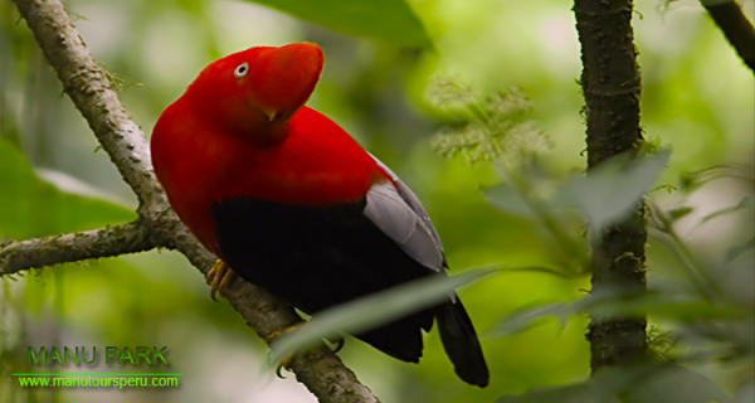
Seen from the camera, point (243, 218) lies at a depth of 62 cm.
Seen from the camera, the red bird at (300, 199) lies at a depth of 61 cm.
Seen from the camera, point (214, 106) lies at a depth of 62 cm.
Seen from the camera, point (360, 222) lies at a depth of 63 cm.
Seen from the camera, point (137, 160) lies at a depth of 72 cm.
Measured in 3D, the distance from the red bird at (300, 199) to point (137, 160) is 17 cm.
